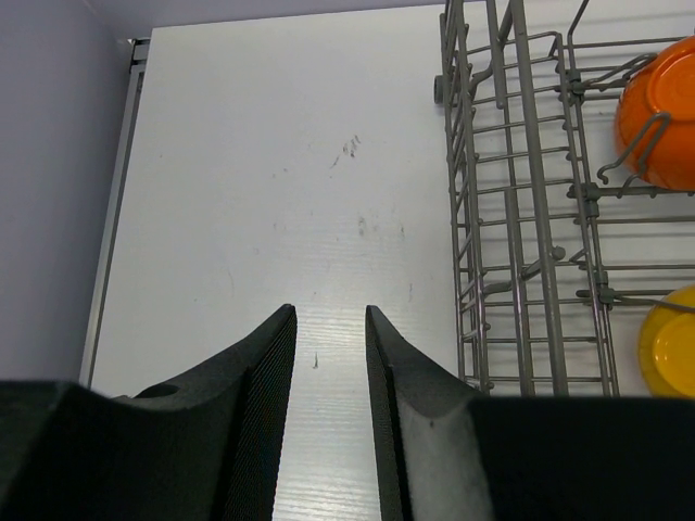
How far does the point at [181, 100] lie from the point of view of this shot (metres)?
about 0.478m
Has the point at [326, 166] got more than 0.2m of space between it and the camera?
yes
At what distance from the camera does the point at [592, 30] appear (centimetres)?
about 42.1cm
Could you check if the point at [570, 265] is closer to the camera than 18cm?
no
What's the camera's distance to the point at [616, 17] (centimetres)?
about 42.1cm
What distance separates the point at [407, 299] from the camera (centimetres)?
about 38.9cm
